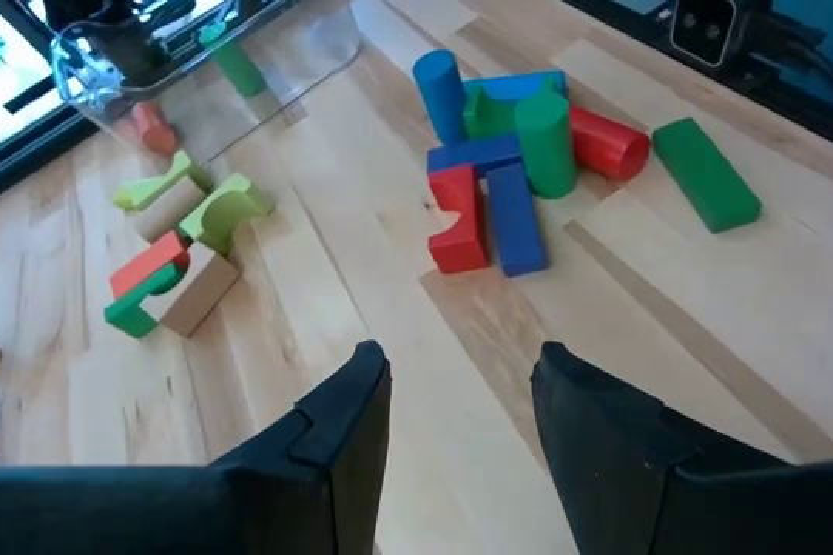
Is the red arch block at (458, 245) farther than 330 millimetres from the gripper's fingertips by straight-line distance?
Answer:
No
Looking at this photo, which direction (right or left) should the gripper shift to line up with the red cylinder at (613, 145)?
Answer:
Right
Imagine sliding the red arch block at (458, 245) to where the blue cylinder at (434, 70) is: how far left/right, up/down and forward/back does it go, by the camera's axes? Report lengths in millimeters. No need to be exact.
Answer:
12 millimetres left, then 117 millimetres up, then 38 millimetres forward
Looking at the picture, is the red arch block at (458, 245) down or up from the red cylinder at (613, 145)? Just say which.
Answer:
Down
